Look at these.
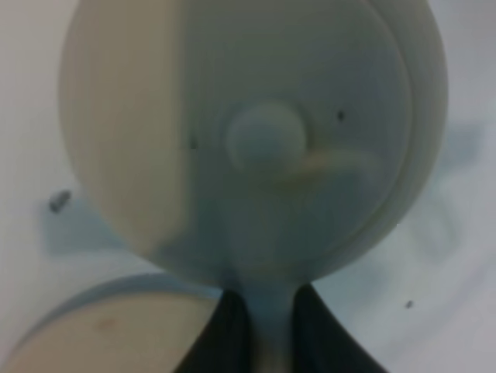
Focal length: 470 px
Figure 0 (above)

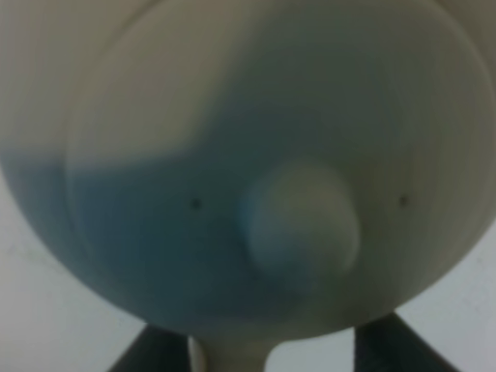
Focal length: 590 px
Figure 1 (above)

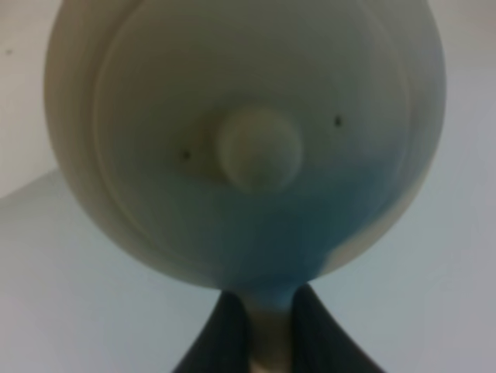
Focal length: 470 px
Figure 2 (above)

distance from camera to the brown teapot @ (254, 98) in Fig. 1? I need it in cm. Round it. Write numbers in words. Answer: Seven centimetres.
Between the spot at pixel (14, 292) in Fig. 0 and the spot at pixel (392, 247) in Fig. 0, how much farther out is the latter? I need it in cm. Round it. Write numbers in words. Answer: Six centimetres.
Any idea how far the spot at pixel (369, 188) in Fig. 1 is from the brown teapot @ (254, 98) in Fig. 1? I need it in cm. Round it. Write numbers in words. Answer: Two centimetres.
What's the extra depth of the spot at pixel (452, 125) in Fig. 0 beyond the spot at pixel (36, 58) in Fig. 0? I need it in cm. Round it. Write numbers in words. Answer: Seven centimetres.
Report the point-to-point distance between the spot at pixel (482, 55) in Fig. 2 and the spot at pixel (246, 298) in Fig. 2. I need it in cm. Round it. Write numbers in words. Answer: Sixteen centimetres.
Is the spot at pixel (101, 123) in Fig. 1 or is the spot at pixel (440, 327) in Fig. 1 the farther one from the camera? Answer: The spot at pixel (440, 327) in Fig. 1.
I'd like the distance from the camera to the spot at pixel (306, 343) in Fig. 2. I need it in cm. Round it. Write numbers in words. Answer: Nine centimetres.
